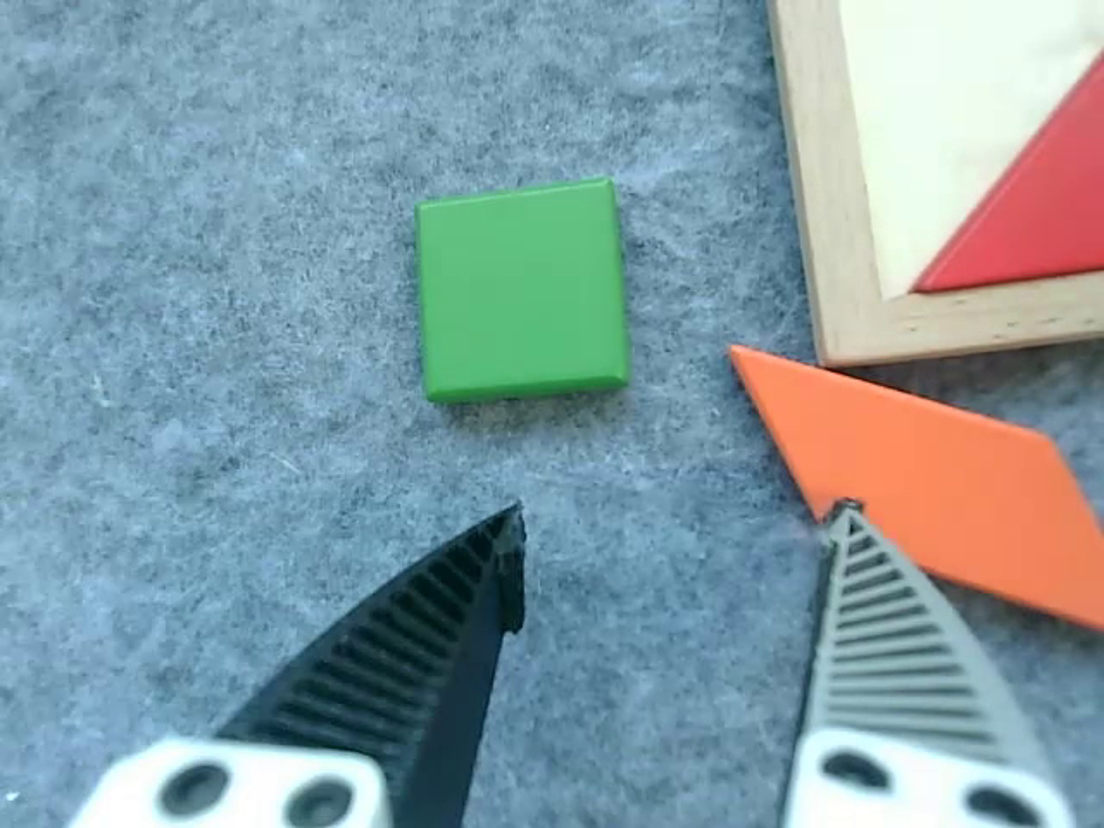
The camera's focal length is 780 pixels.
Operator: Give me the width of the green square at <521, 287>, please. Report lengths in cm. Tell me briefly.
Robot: The green square at <521, 287> is approximately 3.4 cm in width.
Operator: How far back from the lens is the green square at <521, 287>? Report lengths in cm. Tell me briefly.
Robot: The distance from the camera to the green square at <521, 287> is 12.9 cm.
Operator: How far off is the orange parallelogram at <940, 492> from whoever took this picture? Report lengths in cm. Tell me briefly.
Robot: The range from the camera to the orange parallelogram at <940, 492> is 11.7 cm.
